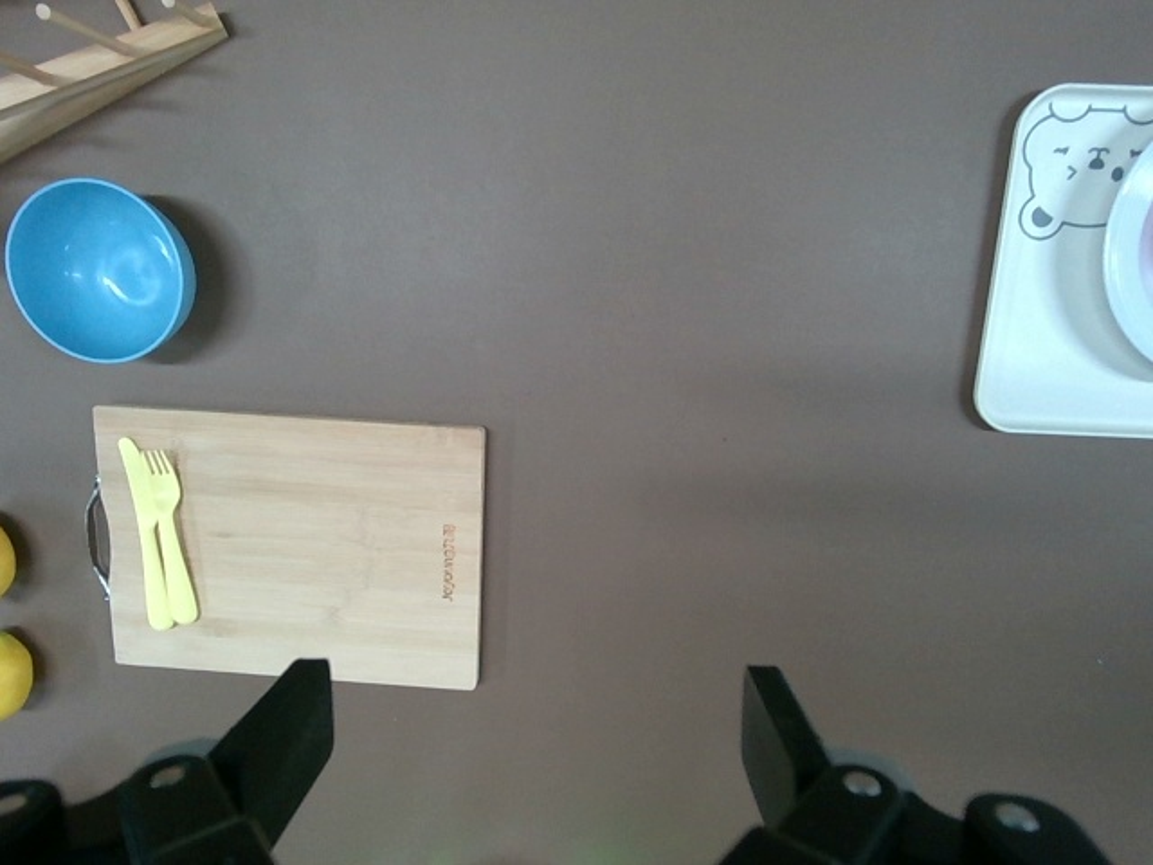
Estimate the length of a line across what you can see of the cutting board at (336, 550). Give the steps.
Actual size ≈ 32.4 cm
Opposite edges: (110, 537), (479, 559)
Apparent size = √((479 − 110)² + (559 − 537)²) = 370 px
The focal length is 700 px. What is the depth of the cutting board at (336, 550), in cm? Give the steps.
Distance from the camera = focal length × actual size ÷ apparent size = 700 × 32.4 ÷ 370 = 61.3 cm
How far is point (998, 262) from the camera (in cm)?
55.6
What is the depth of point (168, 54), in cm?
52.3
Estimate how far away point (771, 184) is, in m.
0.550
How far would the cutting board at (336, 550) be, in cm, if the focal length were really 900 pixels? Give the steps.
Distance from the camera = focal length × actual size ÷ apparent size = 900 × 32.4 ÷ 370 = 78.8 cm
